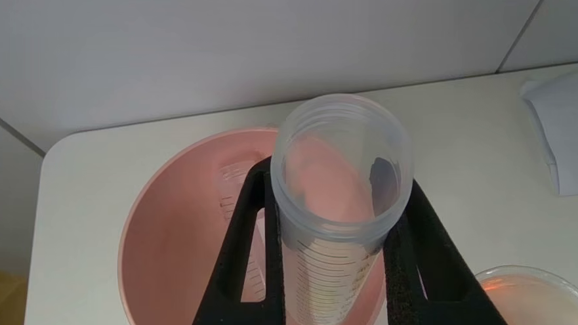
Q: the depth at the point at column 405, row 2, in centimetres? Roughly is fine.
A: 28 centimetres.
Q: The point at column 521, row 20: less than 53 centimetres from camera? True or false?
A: True.
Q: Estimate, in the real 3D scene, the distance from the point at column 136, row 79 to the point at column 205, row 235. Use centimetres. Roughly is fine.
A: 12 centimetres.
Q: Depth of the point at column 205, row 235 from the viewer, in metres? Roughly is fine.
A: 0.29 metres.
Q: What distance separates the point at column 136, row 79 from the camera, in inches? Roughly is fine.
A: 12 inches.
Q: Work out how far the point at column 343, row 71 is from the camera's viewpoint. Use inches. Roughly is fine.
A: 13 inches.
